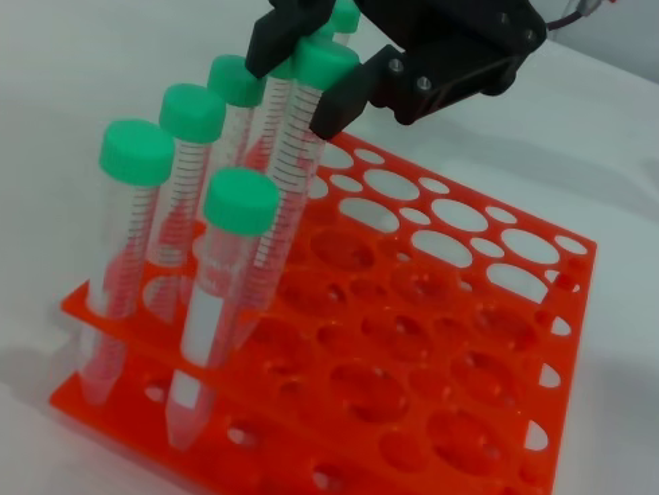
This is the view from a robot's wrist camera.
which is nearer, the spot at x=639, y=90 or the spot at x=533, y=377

the spot at x=533, y=377

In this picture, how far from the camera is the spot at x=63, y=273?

36 cm

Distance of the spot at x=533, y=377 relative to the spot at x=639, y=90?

59 cm

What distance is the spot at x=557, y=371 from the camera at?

32 cm

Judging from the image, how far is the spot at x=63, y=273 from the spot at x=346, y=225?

13 cm

